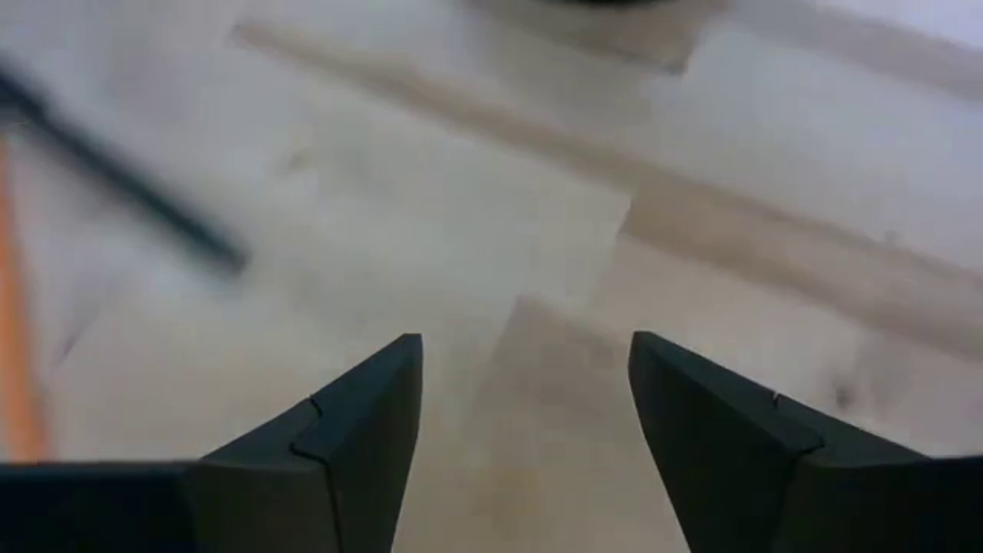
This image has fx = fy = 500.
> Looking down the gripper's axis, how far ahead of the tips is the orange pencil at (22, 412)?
About 32 millimetres, forward only.
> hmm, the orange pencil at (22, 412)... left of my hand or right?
Left!
